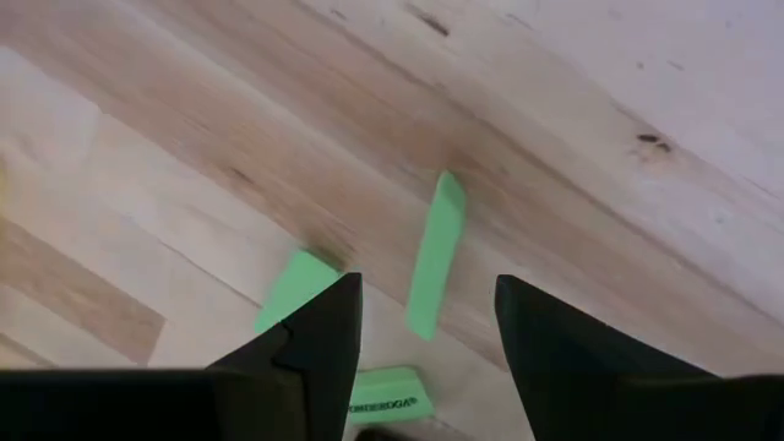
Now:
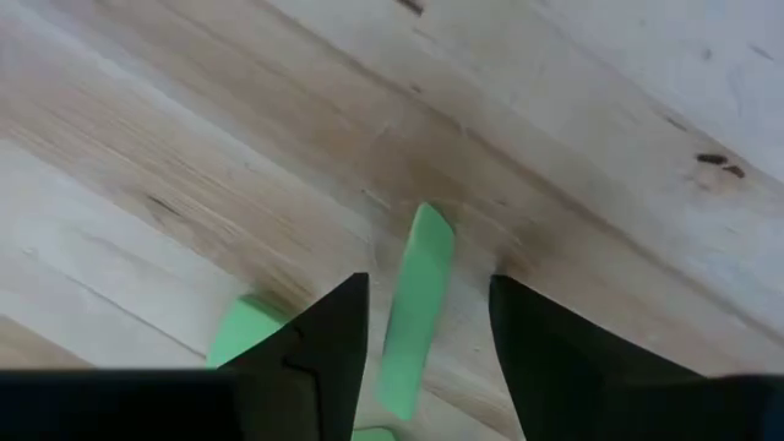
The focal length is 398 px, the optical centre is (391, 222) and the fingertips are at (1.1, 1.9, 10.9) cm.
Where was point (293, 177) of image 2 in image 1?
[347, 153]
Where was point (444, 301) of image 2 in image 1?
[459, 250]
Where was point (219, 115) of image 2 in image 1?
[296, 108]
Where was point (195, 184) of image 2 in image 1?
[270, 158]
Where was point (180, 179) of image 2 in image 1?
[259, 155]
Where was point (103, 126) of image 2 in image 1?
[202, 112]
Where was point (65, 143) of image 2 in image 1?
[170, 126]
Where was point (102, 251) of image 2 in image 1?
[187, 215]
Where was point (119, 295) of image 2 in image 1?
[196, 253]
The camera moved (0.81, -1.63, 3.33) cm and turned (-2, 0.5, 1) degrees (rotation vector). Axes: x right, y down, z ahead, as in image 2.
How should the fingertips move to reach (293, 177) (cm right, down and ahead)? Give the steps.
In image 1: (347, 153)
Lens distortion: small
With the camera's turn undone = (347, 153) rotated by (2, -0.5, -1) degrees = (342, 139)
Parallax in x = 342 - 293 = 49 px
Pixels from centre = 342 - 391 = -49 px
Depth = (focal length · move right - pixels from centre · move ahead) / parallax = (398 · 0.81 - (-49) · 3.33) / 49 = (322.38 - (-163.17)) / 49 = 485.55 / 49 = 9.9 cm
Right of the camera = (x - centre x) · depth / focal length = (293 - 391) · 9.9 / 398 = -2.4 cm
Down from the camera = (y - centre y) · depth / focal length = (177 - 222) · 9.9 / 398 = -1.1 cm
Offset = (right, down, depth) - fingertips = (-2.4, -1.1, 9.9) - (1.1, 1.9, 10.9) = (-3.5, -3.0, -1.0) cm
Between the fingers? no
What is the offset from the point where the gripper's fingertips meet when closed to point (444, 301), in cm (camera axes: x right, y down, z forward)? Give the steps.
In image 1: (459, 250)
Lens distortion: small
With the camera's turn undone = (459, 250) rotated by (2, -0.5, -1) degrees = (456, 235)
Parallax in y = 235 - 301 = -66 px
Pixels from centre = 235 - 222 = 13 px
Depth = (focal length · move down - pixels from centre · move ahead) / parallax = (398 · (-1.63) - 13 · 3.33) / (-66) = (-648.74 - 43.29) / (-66) = -692.03 / (-66) = 10.5 cm
Right of the camera = (x - centre x) · depth / focal length = (444 - 391) · 10.5 / 398 = 1.4 cm
Down from the camera = (y - centre y) · depth / focal length = (301 - 222) · 10.5 / 398 = 2.1 cm
Offset = (right, down, depth) - fingertips = (1.4, 2.1, 10.5) - (1.1, 1.9, 10.9) = (0.3, 0.2, -0.4) cm
Between the fingers? yes
